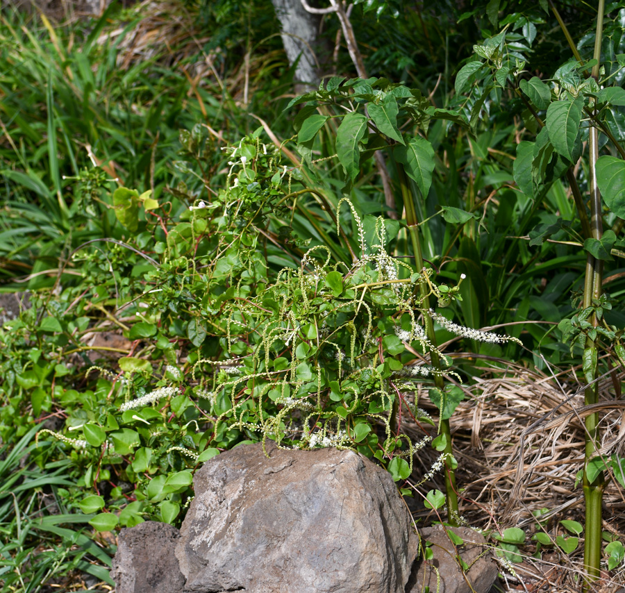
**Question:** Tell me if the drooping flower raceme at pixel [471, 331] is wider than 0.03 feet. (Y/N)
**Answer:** Y.

